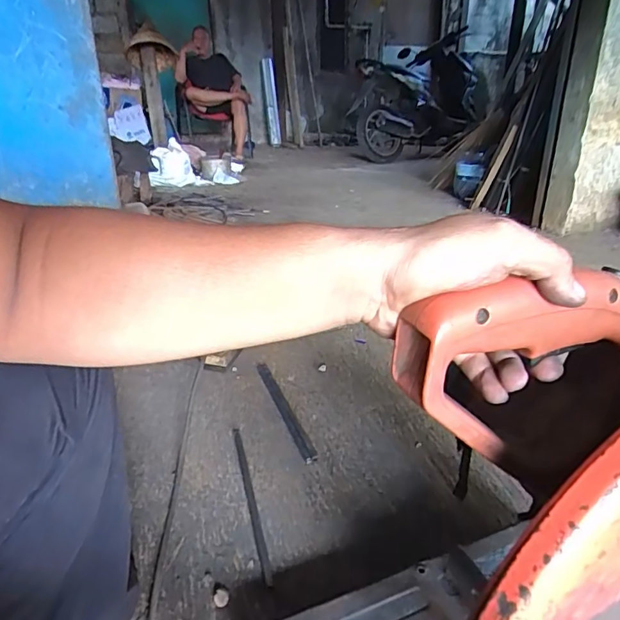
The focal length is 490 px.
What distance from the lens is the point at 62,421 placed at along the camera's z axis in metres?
0.353

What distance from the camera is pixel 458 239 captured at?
23.9 cm

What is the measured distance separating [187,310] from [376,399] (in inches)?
29.18

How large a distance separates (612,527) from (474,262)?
0.437 ft

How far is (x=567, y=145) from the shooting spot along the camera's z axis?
5.844 ft

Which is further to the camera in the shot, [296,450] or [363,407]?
[363,407]

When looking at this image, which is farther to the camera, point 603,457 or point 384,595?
point 384,595

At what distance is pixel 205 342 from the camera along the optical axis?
0.288 meters

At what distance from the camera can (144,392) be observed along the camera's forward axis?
98.0 cm

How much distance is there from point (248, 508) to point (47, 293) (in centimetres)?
55.7

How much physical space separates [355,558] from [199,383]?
497mm

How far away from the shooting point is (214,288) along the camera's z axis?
0.878ft

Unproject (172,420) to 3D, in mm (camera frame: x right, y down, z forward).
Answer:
(-258, 207, 913)

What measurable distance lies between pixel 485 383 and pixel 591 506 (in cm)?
8.5

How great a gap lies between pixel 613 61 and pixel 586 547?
1.844 meters

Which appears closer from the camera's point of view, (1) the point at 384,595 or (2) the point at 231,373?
(1) the point at 384,595

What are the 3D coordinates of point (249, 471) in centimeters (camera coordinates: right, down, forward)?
(-9.9, 26.5, 79.7)

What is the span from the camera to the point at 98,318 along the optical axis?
10.81 inches

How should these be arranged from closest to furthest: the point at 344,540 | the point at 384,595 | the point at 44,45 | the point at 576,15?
the point at 384,595 → the point at 344,540 → the point at 44,45 → the point at 576,15

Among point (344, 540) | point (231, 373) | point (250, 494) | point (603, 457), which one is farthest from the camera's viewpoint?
point (231, 373)

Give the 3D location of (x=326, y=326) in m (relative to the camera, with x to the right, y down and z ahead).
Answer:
(0.009, 0.009, 0.280)

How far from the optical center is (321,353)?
110.2 cm

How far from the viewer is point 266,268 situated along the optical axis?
0.854 ft
